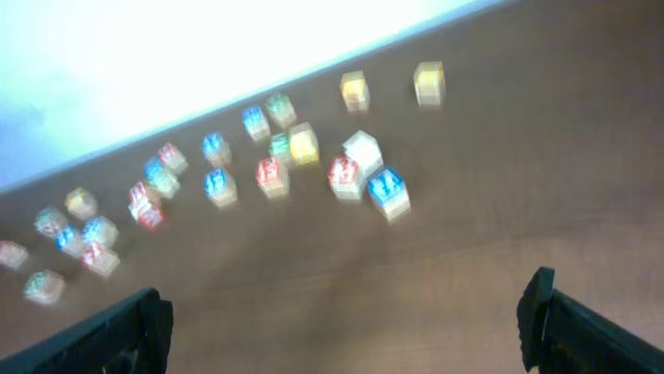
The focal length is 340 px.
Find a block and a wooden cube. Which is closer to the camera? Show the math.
Block: pixel (430, 76), depth: about 43.4 cm
Wooden cube: pixel (344, 176), depth: about 38.2 cm
Comparison: 38.2 < 43.4
Closer to the camera: wooden cube
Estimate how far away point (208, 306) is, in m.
0.38
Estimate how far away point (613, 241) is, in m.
0.27
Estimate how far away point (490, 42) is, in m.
0.48
